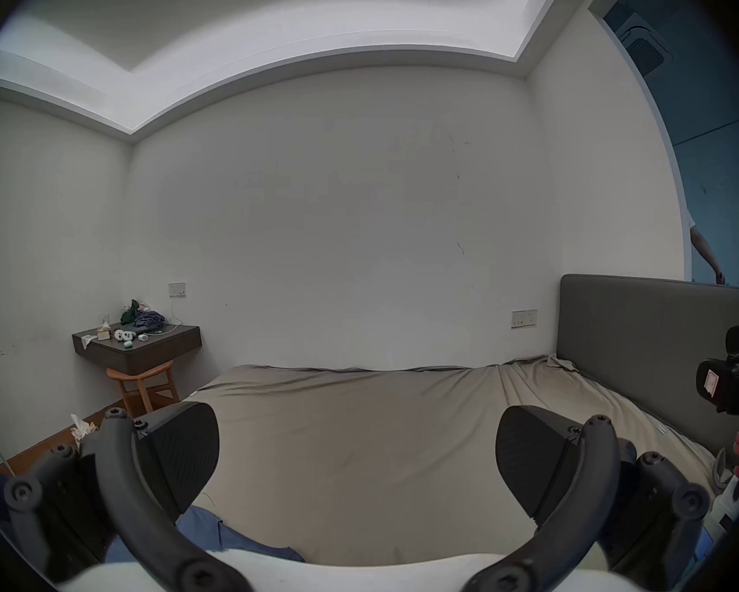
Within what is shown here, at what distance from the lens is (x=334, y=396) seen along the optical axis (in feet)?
3.49

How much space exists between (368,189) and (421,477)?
4.176ft

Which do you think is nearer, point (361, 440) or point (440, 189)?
point (361, 440)

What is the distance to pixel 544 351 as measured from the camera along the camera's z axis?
1.28 metres

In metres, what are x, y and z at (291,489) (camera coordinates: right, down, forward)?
(-0.203, 0.521, 0.514)

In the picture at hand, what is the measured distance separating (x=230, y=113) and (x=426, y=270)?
168.0 cm

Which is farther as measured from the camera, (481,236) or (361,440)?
(481,236)

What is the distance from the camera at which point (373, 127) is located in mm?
1195

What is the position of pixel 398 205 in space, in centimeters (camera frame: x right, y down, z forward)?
(15.3, -47.2, 124.3)

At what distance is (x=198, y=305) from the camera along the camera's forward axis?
138.8cm

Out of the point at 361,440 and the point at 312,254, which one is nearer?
the point at 361,440

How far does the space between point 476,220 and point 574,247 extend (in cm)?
63.1

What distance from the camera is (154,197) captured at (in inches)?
52.17

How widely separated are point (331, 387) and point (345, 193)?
1.00 metres

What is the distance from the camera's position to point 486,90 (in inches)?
43.47

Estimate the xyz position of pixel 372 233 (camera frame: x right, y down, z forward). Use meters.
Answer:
(0.018, -0.327, 1.269)

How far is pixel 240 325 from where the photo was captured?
1380mm

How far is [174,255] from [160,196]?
50.3 centimetres

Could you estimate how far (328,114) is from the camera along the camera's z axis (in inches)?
47.15

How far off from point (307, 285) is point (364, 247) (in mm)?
374

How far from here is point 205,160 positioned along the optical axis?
4.176ft
